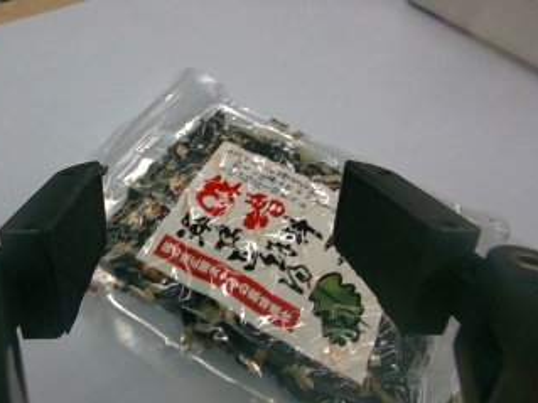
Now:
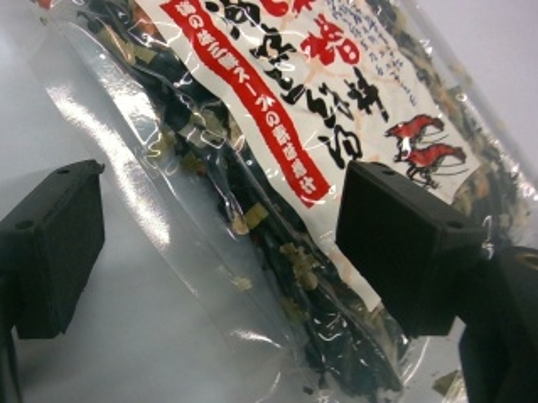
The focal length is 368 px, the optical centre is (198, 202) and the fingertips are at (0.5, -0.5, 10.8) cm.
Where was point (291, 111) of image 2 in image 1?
[254, 275]
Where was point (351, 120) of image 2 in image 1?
[295, 256]
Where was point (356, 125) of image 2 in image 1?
[300, 257]
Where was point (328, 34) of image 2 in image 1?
[257, 204]
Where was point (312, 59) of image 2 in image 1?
[254, 229]
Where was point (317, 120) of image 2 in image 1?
[274, 269]
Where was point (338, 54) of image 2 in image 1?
[269, 215]
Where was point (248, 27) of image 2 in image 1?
[207, 233]
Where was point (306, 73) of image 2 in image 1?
[254, 241]
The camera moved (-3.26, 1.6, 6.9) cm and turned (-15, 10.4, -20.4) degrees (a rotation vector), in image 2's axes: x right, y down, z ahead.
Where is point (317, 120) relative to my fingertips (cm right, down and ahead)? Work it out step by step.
Match in image 1: (274, 269)
Lens distortion: small
Corrected for the turn = (274, 269) rotated by (15, -10.4, 20.4) degrees = (196, 183)
Disparity in x = 196 - 317 = -121 px
Pixels from centre = 196 - 198 = -2 px
Depth = (focal length * move right - pixels from centre * move ahead) / disparity = (368 * (-3.26) - (-2) * 6.9) / (-121) = (-1199.68 - (-13.8)) / (-121) = -1185.88 / (-121) = 9.8 cm
Right of the camera = (x - centre x) * depth / focal length = (317 - 198) * 9.8 / 368 = 3.2 cm
Down from the camera = (y - centre y) * depth / focal length = (120 - 202) * 9.8 / 368 = -2.2 cm
Offset = (right, down, depth) - fingertips = (3.2, -2.2, 9.8) - (0.5, -0.5, 10.8) = (2.7, -1.7, -1.0) cm
Between the fingers? no
